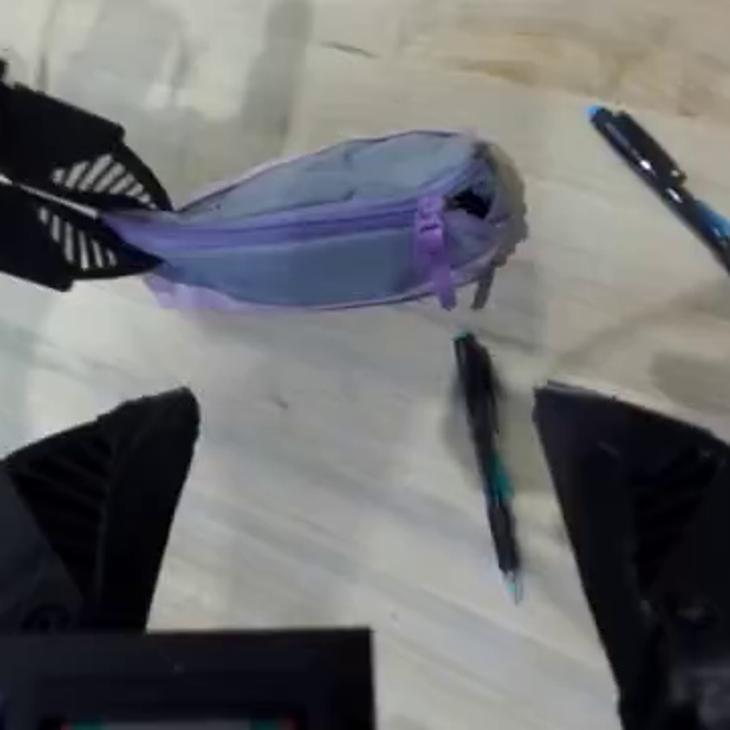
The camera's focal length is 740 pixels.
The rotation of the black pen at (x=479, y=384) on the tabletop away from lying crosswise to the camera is 82°.
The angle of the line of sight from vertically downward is 20°.
